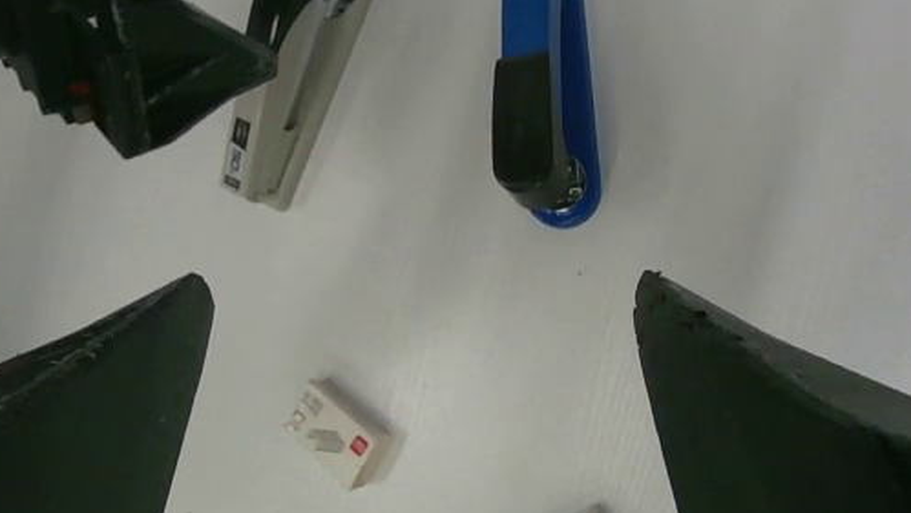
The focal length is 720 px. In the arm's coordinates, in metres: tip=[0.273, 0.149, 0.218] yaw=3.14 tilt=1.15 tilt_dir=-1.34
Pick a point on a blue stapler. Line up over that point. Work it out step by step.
Blue stapler: pixel (546, 165)
Where the gripper would land: (634, 326)
Offset right in the image ≈ -0.019 m
Offset up in the image ≈ 0.063 m
Image right, in the arm's axes = (cos(yaw), sin(yaw)) = (cos(3.14), sin(3.14)) = (-1.000, 0.002)
Image up, in the arm's axes = (-sin(yaw), cos(yaw)) = (-0.002, -1.000)
Move = offset right × image right + offset up × image up = -0.019 × (-1.000, 0.002) + 0.063 × (-0.002, -1.000) = (0.019, -0.063) m
Target = tip + move = (0.273, 0.149) + (0.019, -0.063) = (0.292, 0.086) m
Distance to move = √(0.019² + (-0.063)²) = 0.066 m
Lined up already (within 0.02 m)? 0.066 ≥ 0.02, so no
